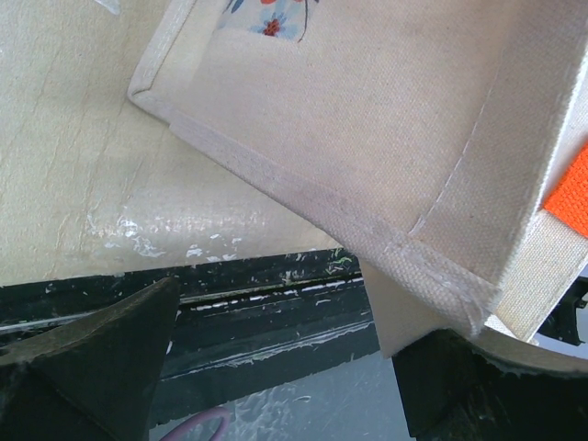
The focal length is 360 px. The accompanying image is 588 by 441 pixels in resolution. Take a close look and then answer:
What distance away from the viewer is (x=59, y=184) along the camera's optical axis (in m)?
0.219

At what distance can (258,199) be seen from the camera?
30.3cm

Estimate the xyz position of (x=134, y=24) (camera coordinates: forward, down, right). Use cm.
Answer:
(21.4, -12.1, -9.9)

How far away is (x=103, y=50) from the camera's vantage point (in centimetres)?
21.0

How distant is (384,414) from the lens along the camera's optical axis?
0.519 metres

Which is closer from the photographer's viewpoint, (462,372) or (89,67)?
(462,372)

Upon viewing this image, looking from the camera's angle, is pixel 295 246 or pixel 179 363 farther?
pixel 295 246

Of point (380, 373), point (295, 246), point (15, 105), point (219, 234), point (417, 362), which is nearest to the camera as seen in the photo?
point (417, 362)

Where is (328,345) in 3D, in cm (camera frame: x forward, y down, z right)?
(40.3, 13.8, 3.4)

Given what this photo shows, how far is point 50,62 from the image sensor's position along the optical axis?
7.81 inches

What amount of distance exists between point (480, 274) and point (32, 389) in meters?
0.095

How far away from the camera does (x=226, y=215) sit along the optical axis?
291mm

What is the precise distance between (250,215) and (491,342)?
0.239 metres

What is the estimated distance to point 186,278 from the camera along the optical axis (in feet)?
0.951

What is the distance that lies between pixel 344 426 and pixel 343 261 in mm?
245

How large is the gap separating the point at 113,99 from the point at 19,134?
2.15 inches

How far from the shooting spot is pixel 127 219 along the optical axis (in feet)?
0.815

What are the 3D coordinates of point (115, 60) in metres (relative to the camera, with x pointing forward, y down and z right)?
(0.215, -0.099, -0.111)

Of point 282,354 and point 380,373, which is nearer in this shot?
point 282,354

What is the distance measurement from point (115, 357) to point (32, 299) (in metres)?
0.196

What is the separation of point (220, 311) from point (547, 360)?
27.7 centimetres

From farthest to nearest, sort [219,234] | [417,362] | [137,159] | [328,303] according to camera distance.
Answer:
[328,303], [219,234], [137,159], [417,362]

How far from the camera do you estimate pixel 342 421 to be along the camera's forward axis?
46.2 centimetres
